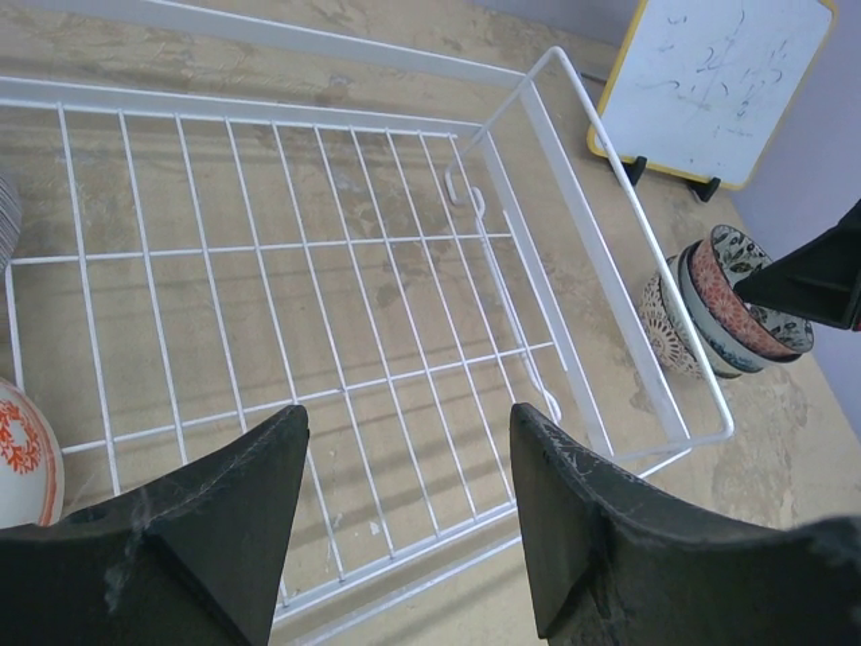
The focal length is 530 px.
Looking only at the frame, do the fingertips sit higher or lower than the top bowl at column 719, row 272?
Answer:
lower
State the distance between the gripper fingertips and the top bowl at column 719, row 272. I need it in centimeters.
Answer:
approx 32.1 cm
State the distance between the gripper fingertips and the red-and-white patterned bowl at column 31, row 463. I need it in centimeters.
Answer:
approx 13.1 cm
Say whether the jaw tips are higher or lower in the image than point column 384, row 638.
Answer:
higher
